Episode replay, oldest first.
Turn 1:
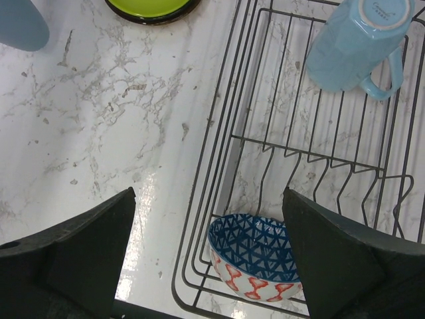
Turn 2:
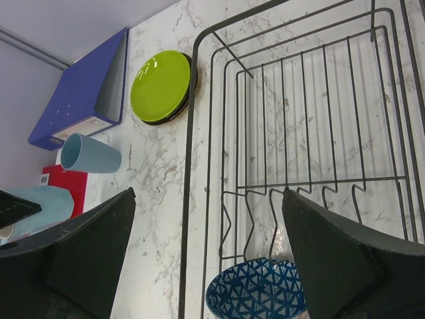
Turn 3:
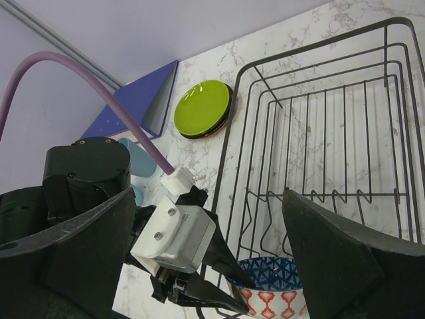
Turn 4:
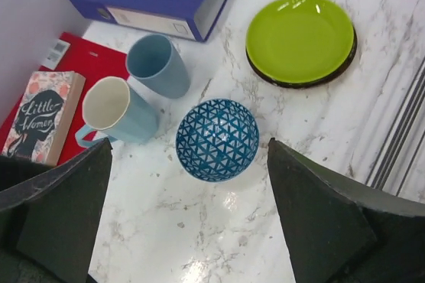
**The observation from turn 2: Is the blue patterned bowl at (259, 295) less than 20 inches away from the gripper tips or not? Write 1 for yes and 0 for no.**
1

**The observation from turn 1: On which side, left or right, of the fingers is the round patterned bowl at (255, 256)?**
right

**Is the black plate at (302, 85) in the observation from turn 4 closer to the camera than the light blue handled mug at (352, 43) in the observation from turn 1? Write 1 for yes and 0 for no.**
0

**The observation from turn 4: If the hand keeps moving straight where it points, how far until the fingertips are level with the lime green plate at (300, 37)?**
roughly 11.5 inches

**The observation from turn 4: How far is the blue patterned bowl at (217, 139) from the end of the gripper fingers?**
roughly 12.3 inches

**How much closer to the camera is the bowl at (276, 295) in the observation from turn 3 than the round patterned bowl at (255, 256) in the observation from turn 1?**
2.1 inches

